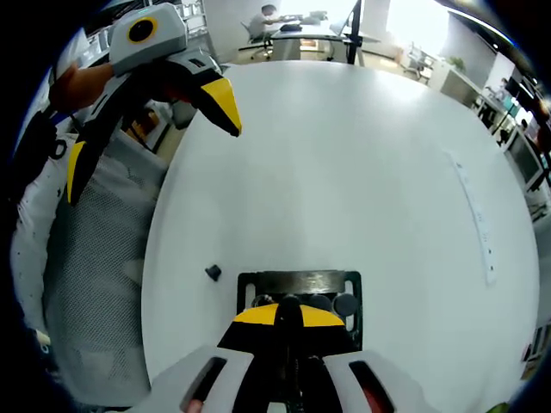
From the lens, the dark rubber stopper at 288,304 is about 0.120 m away.
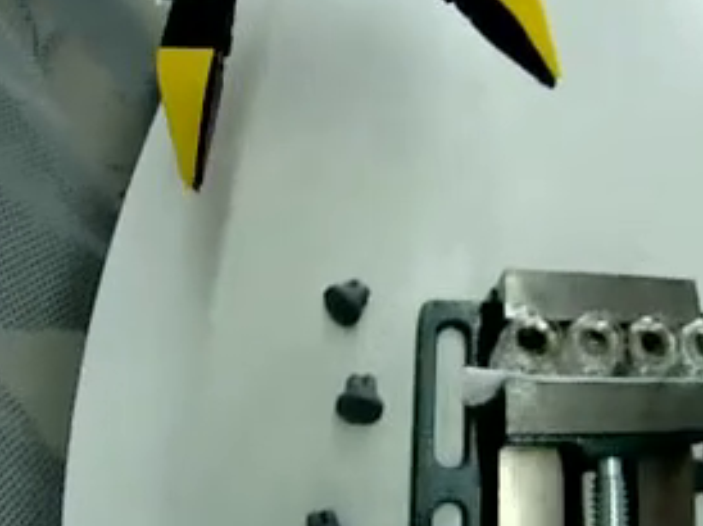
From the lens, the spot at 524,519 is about 0.165 m away.
